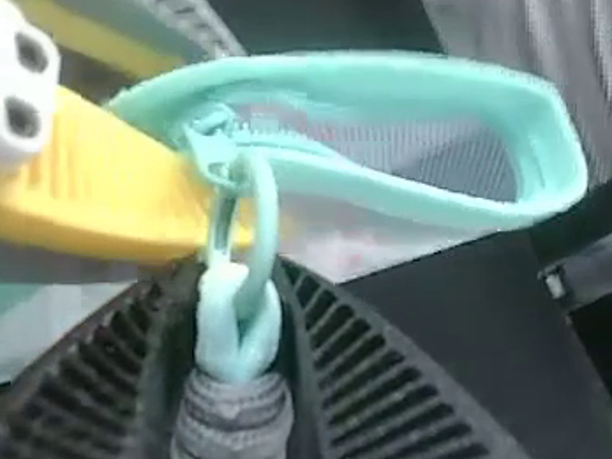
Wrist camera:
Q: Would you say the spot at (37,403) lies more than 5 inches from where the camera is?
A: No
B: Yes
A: A
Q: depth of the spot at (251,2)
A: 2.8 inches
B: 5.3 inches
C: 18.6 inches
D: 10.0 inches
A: C
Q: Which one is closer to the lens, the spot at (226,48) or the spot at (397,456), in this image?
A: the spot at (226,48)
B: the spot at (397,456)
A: B
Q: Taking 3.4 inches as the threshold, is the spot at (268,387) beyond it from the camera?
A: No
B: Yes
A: B
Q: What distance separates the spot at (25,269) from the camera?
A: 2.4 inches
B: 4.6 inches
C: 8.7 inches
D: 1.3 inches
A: B
